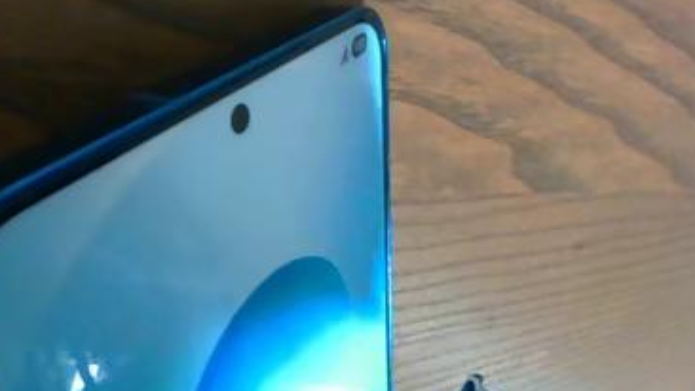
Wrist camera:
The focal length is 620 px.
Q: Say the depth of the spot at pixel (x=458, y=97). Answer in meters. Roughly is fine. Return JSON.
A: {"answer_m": 0.12}
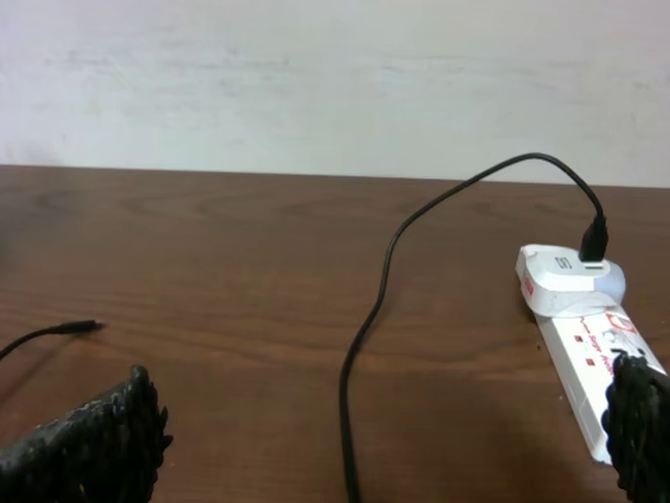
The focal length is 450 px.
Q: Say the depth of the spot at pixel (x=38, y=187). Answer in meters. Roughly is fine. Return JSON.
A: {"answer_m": 0.62}
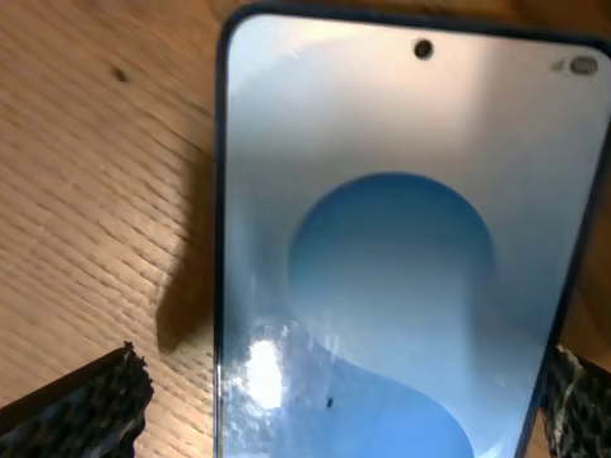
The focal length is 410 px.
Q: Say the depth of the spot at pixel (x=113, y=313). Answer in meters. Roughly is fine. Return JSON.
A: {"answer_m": 0.11}
